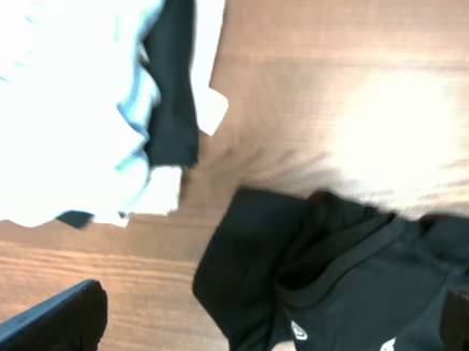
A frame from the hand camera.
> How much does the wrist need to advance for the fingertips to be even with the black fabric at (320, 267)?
19.8 cm.
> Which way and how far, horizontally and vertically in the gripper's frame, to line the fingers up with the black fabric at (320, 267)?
4.3 cm to the right; 15.7 cm down.
